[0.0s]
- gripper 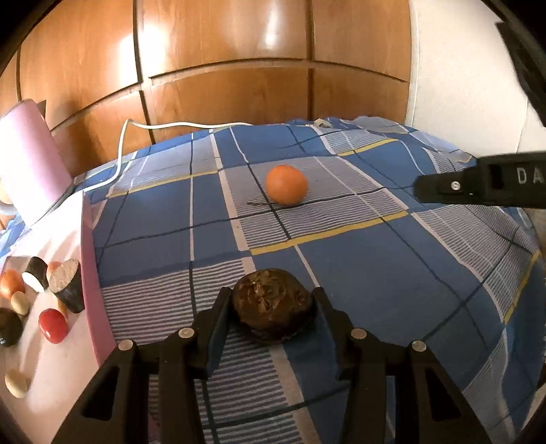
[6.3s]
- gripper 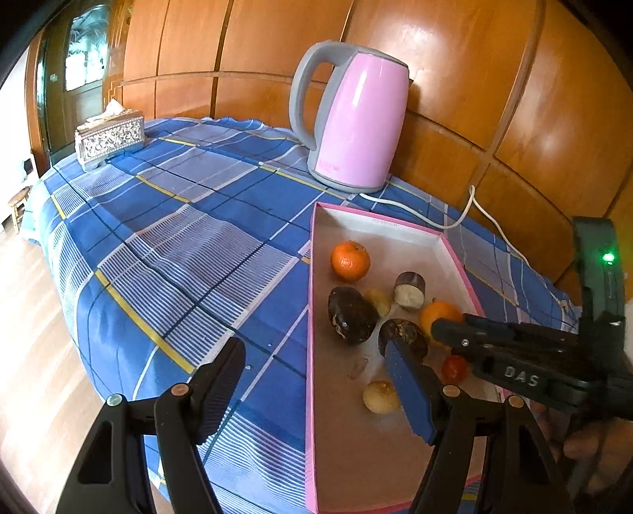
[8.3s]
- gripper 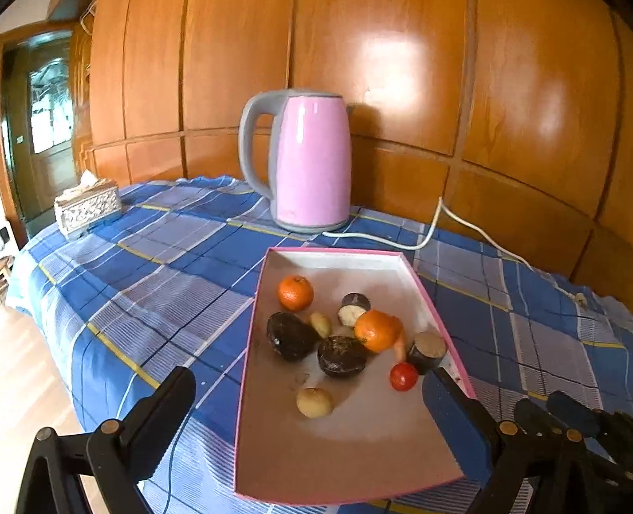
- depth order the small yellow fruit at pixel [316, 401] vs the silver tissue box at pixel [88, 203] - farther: the silver tissue box
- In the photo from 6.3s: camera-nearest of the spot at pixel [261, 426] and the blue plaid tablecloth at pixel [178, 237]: the spot at pixel [261, 426]
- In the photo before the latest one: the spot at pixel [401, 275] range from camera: 234 mm
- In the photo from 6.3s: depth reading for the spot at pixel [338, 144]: 333 mm
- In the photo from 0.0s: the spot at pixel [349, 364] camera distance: 61 mm
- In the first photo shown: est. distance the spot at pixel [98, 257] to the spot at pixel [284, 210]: 188 mm
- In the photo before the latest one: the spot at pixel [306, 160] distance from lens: 441 mm
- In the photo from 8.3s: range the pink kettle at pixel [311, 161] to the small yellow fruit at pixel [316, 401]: 350 mm
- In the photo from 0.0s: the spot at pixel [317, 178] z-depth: 241 mm
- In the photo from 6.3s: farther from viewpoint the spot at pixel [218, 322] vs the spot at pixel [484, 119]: the spot at pixel [484, 119]
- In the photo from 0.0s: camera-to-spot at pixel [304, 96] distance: 430 mm
